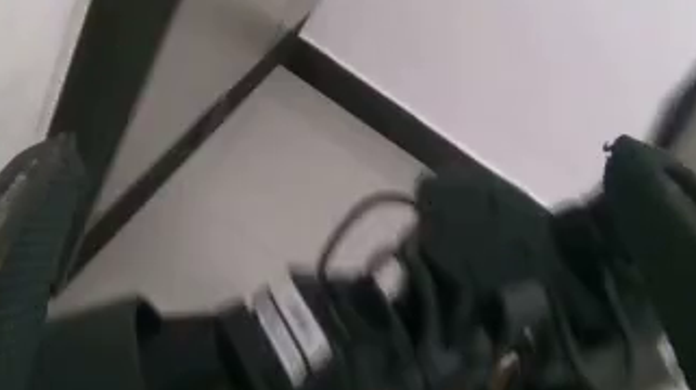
What distance separates pixel (512,61) from the camera? Answer in centimeters.
=> It's 117 cm away.
How far is pixel (345,35) from me, looking through this camera? Answer in centimeters.
=> Its depth is about 121 cm.
Pixel (616,24) is how far from the camera? Answer in centimeters.
=> Roughly 109 cm.
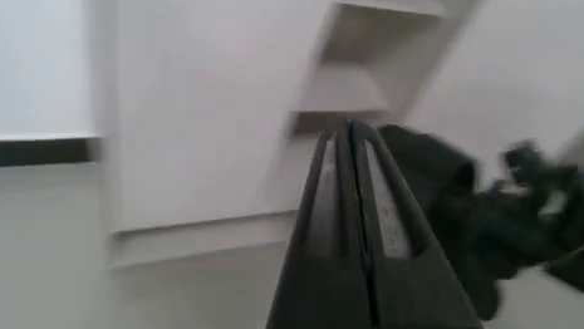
What distance separates pixel (214,13) from the camera? Answer in centimeters.
=> It's 36 cm away.
How far is pixel (231,49) from me, looking through this camera? Answer in centimeters.
=> Its depth is about 39 cm.
Pixel (151,92) is how far from the camera? Answer in centimeters.
=> Roughly 39 cm.
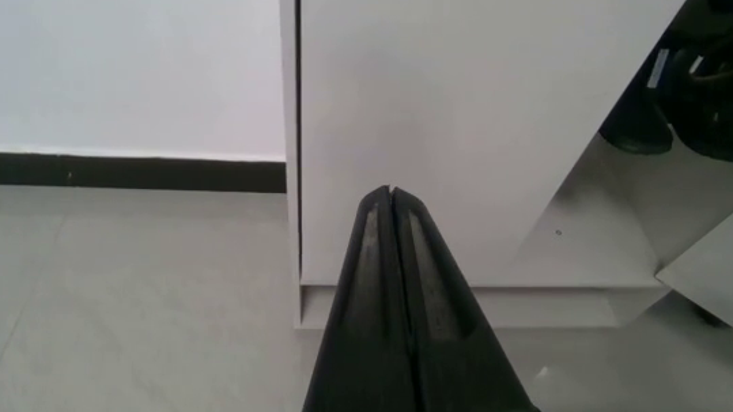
What distance separates pixel (125,177) from the camera? Answer in centimeters.
=> It's 60 cm away.
How far is pixel (148,192) from me, looking through this camera? Answer in centimeters.
=> Its depth is about 61 cm.
Pixel (601,65) is how far from the camera? Answer in centimeters.
=> Roughly 27 cm.
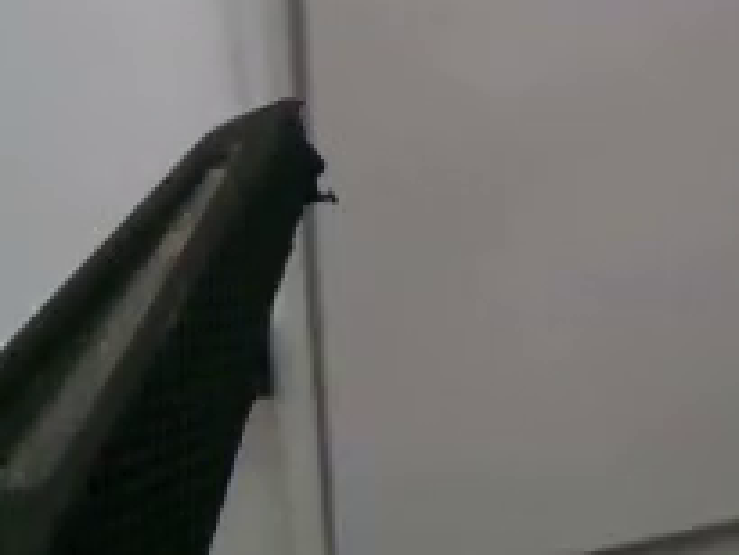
What distance separates pixel (142,117) from the camera? Answer in centimeters.
=> It's 62 cm away.
How far is pixel (200,37) from me, looking through this camera? Answer in centimeters.
=> Its depth is about 60 cm.
Pixel (423,120) is how far from the camera? Answer in centimeters.
=> Roughly 36 cm.
